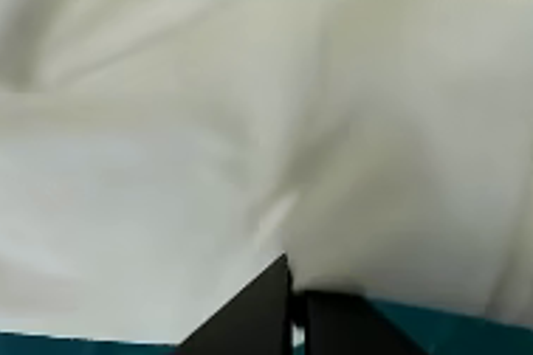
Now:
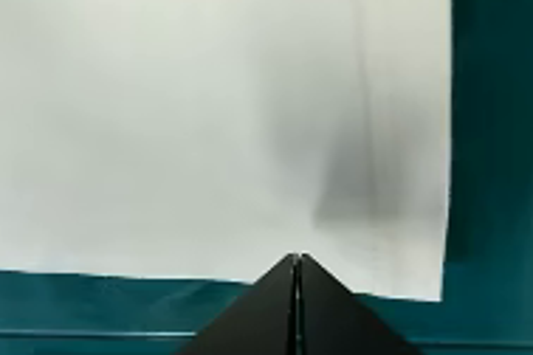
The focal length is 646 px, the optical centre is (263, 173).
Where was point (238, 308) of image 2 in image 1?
on the gripper
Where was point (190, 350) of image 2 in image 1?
on the gripper
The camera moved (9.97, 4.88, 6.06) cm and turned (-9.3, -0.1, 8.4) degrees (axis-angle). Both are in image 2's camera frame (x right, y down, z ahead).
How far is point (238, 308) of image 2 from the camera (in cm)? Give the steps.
Same point in image 1: it moves with the camera, so can't triangulate
Depth by eye ≈ 13.1 cm
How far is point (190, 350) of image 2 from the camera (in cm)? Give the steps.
Same point in image 1: it moves with the camera, so can't triangulate
Depth by eye ≈ 11.3 cm
